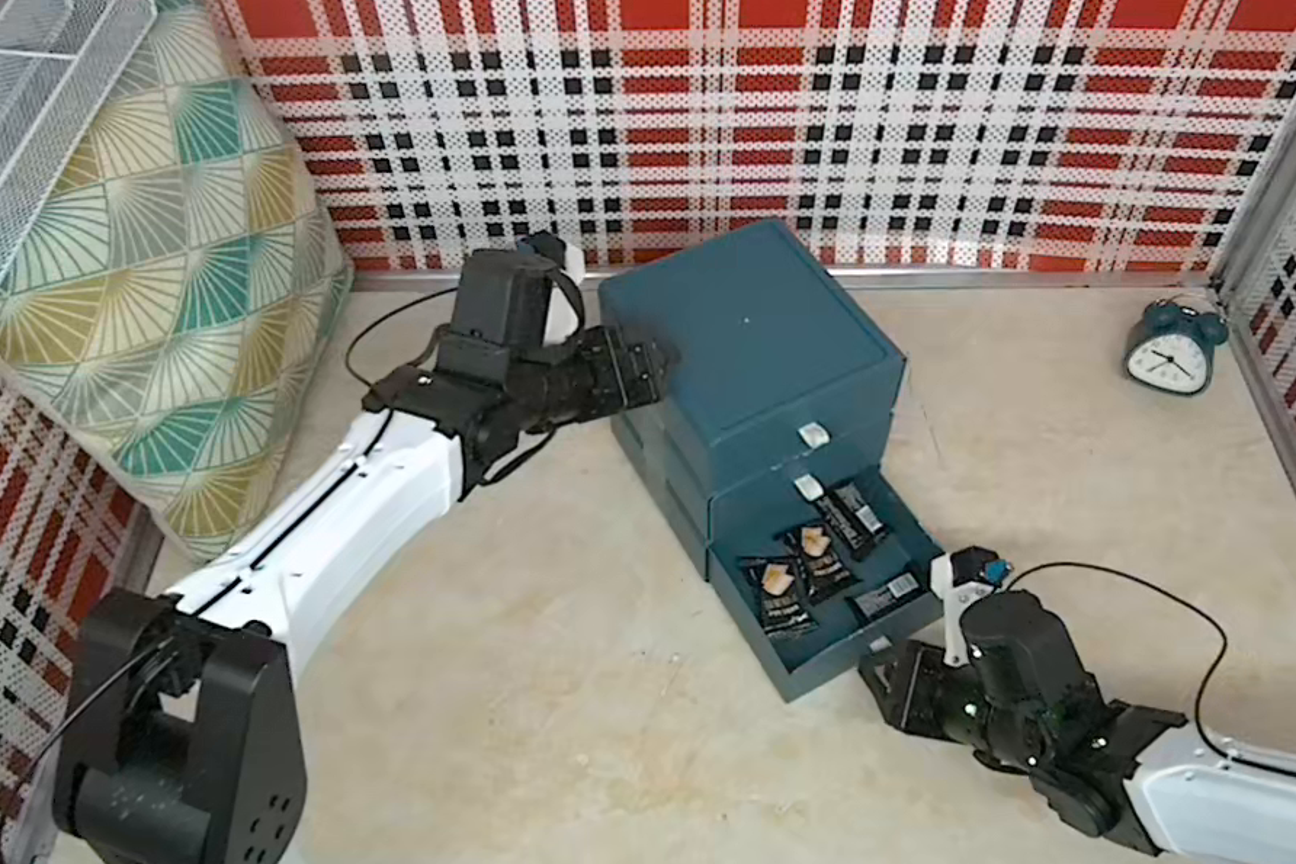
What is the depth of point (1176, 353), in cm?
109.8
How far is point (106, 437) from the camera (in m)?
0.90
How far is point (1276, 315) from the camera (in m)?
1.21
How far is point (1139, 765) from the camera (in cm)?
62.4
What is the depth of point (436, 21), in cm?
103.5
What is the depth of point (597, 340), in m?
0.78
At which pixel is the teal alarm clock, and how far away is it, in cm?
(1174, 344), 109.3 cm
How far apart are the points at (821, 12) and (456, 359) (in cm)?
56.5
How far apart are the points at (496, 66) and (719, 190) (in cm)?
29.3
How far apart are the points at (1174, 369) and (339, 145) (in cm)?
92.0
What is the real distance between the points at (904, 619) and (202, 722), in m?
0.60
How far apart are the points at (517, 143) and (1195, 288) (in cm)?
81.1
